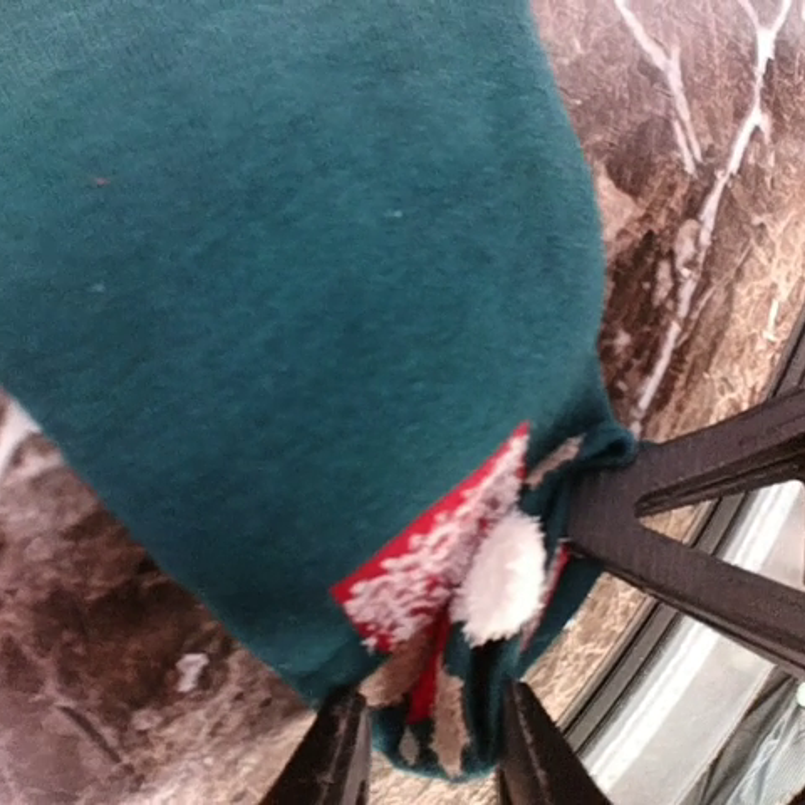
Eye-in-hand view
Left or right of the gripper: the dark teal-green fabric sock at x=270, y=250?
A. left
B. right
A

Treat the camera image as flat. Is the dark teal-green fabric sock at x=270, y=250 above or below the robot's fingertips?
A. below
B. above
B

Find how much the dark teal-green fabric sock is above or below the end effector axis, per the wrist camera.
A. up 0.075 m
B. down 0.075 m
A

